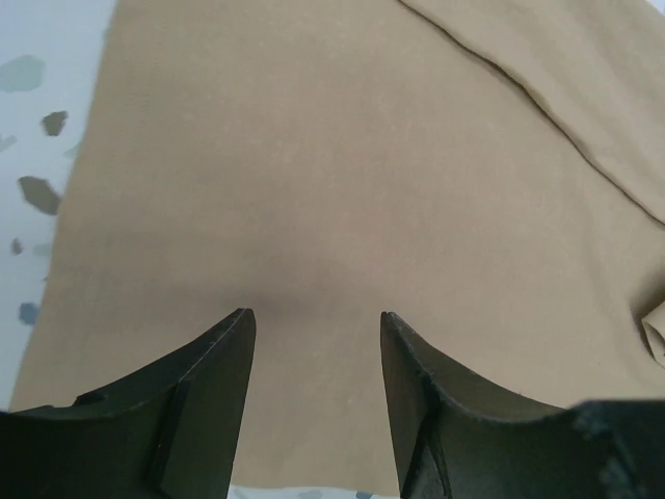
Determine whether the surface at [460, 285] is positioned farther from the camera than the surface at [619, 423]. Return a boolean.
True
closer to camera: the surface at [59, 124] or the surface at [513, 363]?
Looks like the surface at [59, 124].
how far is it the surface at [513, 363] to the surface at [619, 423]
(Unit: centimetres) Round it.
Estimated: 25 cm.
